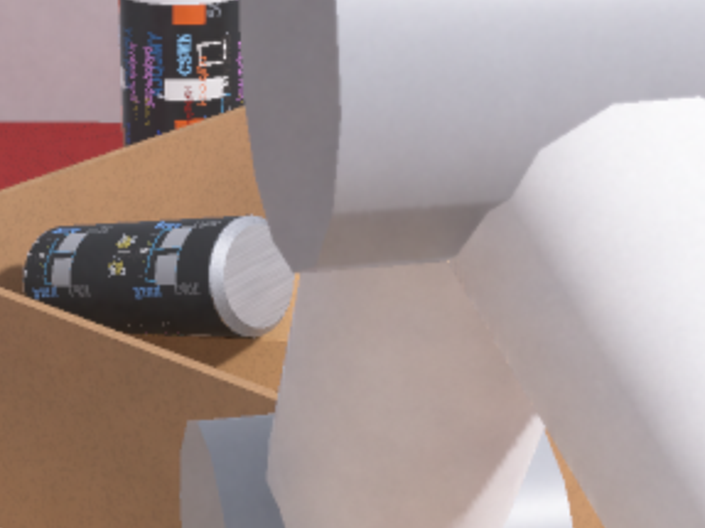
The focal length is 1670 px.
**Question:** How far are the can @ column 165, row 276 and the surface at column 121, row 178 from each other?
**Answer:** 18.1cm

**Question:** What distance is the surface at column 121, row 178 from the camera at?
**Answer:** 89.1cm

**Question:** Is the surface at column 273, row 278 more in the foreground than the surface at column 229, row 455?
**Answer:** no

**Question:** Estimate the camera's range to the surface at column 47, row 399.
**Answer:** 70.5cm

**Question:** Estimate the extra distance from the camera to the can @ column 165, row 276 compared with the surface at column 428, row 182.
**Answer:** 43.8cm

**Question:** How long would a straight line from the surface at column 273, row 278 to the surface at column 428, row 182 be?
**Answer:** 44.8cm

